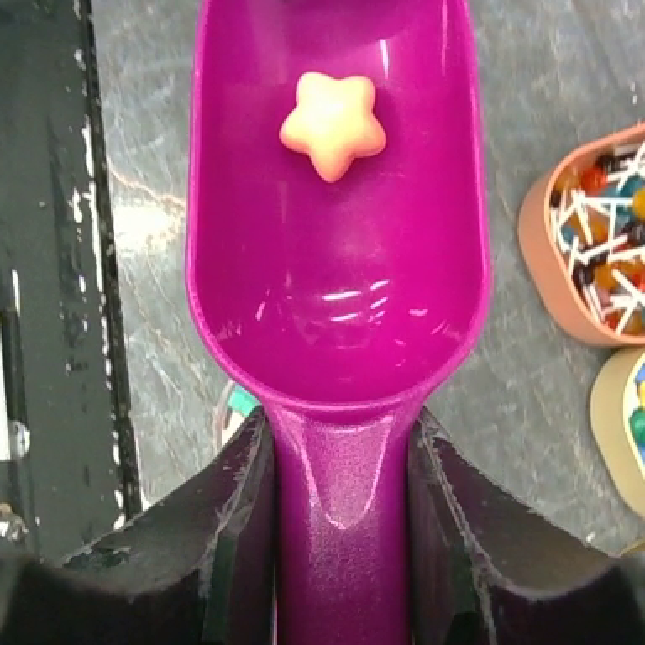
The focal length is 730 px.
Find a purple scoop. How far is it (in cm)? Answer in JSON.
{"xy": [338, 269], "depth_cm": 15.7}
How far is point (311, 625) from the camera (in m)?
0.11
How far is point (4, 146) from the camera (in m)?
0.34
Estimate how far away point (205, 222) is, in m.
0.14
